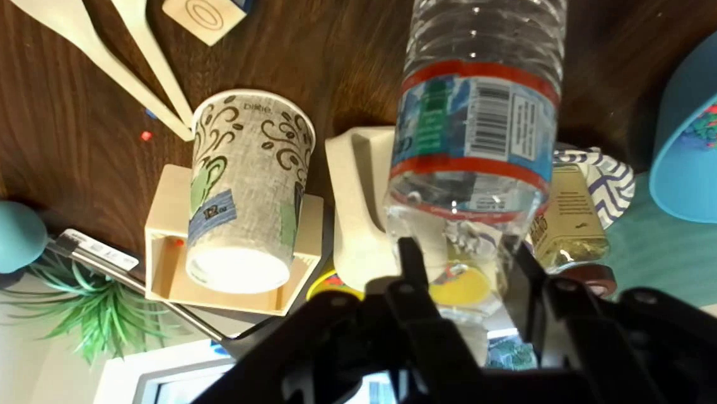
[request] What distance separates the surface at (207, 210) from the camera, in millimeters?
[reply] Roughly 271 millimeters.
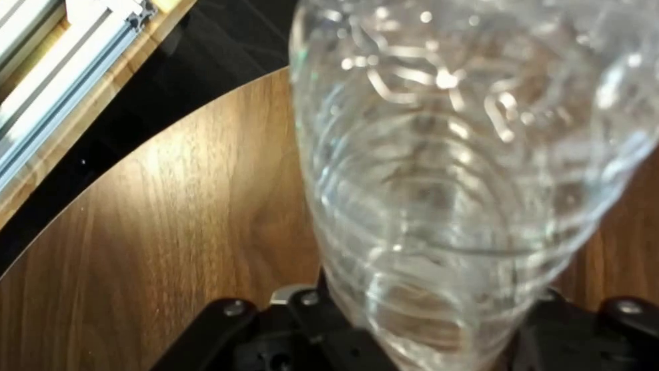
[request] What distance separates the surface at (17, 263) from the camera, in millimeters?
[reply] Roughly 261 millimeters.
